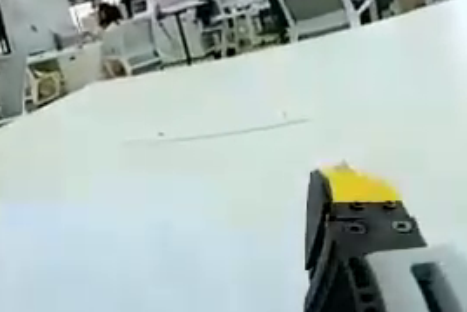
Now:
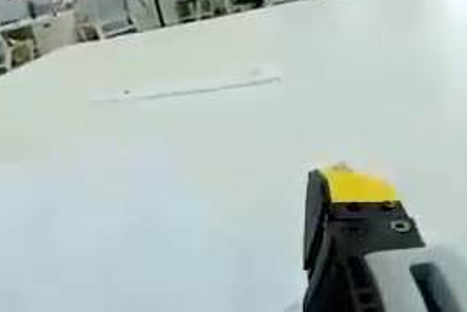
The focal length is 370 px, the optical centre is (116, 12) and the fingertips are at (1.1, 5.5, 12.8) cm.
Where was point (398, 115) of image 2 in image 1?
[417, 150]
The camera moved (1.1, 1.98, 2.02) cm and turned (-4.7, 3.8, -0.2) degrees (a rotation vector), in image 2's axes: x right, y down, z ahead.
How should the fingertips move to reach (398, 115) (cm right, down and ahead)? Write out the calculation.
Match in image 1: (417, 150)
Lens distortion: too large to triangulate
Depth by eye ≈ 24.2 cm
Right of the camera ≈ 24.3 cm
Down from the camera ≈ 9.0 cm
From the fingertips = (right, down, depth) - fingertips = (24.3, 9.0, 24.2) - (1.1, 5.5, 12.8) = (23.2, 3.5, 11.4) cm
Between the fingers? no
